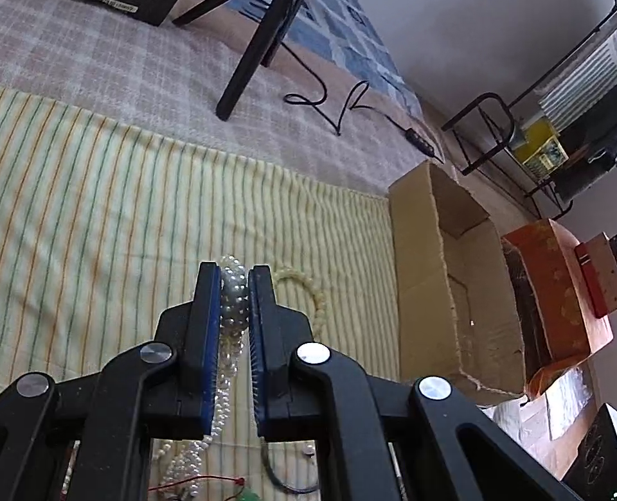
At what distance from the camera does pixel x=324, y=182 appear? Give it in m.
Estimated at 0.398 m.

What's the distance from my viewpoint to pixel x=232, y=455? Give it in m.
Close to 0.212 m.

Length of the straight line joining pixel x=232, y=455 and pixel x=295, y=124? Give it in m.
Just about 0.327 m.

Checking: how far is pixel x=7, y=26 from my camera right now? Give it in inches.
Estimated at 8.1 in.

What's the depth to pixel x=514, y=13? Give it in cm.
It's 161.9 cm away.

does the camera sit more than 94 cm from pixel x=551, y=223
yes

